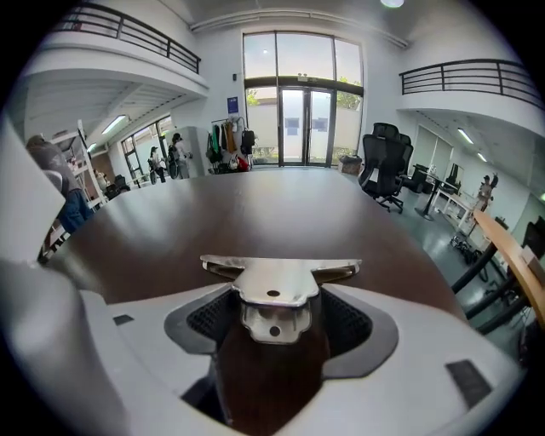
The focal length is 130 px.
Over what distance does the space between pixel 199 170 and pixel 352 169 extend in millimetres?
4637

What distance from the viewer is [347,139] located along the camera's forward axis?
129.99 inches

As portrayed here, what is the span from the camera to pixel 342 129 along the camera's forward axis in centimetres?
313.5

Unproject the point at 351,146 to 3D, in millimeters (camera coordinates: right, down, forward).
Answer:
(2437, -2360, 3424)

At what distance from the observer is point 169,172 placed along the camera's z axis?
2.444 meters

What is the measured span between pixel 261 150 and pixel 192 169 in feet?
6.865

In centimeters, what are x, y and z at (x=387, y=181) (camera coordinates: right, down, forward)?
(134.6, -46.2, 120.5)

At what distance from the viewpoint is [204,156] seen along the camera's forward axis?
3.363 m

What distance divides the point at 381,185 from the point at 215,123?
3956 millimetres

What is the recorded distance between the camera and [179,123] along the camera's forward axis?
108.43 inches

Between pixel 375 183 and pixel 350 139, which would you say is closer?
pixel 375 183

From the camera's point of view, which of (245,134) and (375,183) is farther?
(245,134)

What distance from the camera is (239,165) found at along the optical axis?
3407mm

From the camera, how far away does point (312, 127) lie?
321.2 centimetres

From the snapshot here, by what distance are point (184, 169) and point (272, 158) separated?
2560mm

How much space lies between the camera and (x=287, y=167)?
389.9cm

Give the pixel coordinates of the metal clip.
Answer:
(274, 280)

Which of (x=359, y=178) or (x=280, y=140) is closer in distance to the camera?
(x=359, y=178)
